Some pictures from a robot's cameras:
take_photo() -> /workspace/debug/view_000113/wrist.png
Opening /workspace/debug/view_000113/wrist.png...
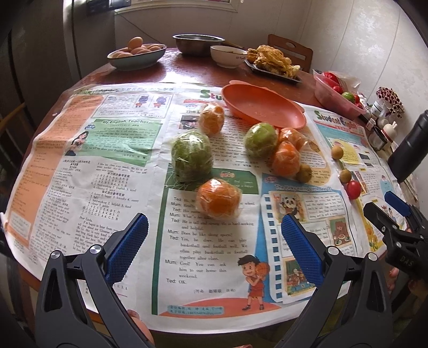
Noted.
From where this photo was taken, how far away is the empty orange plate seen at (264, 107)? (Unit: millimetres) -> 293mm.
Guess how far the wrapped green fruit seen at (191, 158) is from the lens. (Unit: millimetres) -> 152mm.
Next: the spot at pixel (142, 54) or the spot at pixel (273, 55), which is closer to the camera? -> The spot at pixel (142, 54).
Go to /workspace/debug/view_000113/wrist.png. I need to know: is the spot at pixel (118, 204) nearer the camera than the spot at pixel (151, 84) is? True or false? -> True.
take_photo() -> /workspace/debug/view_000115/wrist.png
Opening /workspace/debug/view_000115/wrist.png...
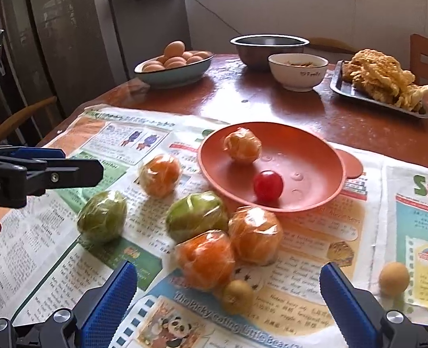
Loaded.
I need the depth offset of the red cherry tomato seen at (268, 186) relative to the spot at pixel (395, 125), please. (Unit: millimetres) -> -110mm.
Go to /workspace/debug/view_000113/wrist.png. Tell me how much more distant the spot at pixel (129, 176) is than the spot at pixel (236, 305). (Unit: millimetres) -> 62mm.
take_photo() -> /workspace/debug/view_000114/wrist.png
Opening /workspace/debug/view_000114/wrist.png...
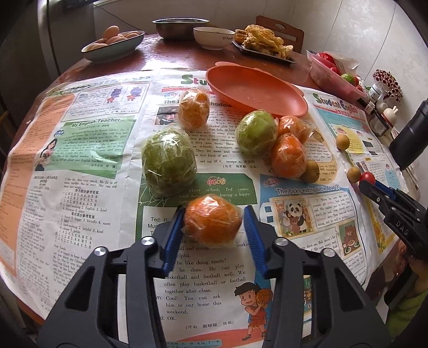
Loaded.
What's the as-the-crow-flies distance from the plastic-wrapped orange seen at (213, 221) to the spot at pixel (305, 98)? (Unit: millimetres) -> 312mm.
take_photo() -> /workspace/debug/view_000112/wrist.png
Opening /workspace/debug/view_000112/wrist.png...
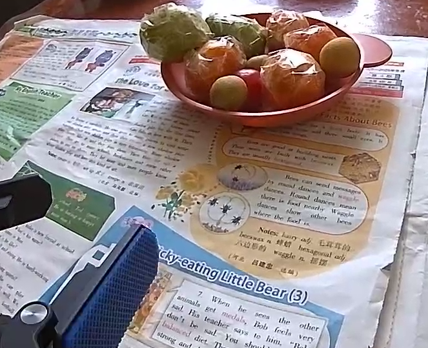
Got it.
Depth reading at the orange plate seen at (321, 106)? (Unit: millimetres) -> 223mm.
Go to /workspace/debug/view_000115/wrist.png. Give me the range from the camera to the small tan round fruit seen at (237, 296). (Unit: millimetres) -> 145mm.
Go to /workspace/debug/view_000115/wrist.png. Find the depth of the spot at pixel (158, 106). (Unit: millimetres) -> 449mm.
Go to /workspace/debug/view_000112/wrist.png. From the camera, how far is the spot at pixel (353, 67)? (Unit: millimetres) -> 231mm.
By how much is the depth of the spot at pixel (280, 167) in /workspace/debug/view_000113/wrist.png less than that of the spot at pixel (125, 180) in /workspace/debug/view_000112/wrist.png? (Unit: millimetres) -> 71mm.
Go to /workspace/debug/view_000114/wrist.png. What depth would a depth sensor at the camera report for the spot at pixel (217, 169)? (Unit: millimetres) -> 156mm.
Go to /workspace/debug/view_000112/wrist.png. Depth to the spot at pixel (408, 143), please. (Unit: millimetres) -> 218mm.
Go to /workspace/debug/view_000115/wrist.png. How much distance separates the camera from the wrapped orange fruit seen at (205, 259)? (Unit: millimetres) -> 154mm.
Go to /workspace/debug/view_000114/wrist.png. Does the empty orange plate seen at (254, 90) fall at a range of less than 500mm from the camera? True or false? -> True.
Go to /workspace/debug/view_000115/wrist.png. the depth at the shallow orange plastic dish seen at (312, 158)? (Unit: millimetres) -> 258mm.
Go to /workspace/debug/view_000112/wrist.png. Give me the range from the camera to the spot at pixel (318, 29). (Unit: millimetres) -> 256mm.
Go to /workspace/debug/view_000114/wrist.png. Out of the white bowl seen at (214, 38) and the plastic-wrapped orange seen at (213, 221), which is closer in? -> The plastic-wrapped orange.
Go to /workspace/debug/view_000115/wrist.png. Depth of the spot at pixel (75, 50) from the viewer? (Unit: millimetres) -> 827mm.
